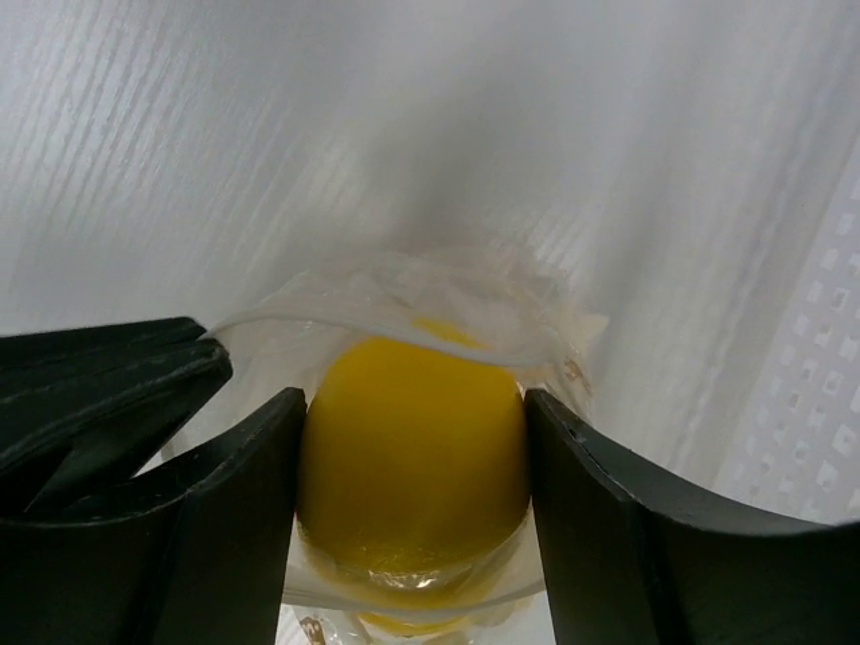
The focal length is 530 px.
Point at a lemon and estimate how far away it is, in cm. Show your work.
Pixel: (413, 466)
Opposite edges: (385, 590), (444, 354)
Span in the image = √((444 − 385)² + (590 − 354)²) = 243 px
Actual span ≈ 5.6 cm
Depth = focal length × actual span ÷ span in the image = 530 × 5.6 ÷ 243 = 12.2 cm
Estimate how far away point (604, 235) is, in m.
0.172
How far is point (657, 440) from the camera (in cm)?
19.4
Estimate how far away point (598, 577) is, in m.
0.085
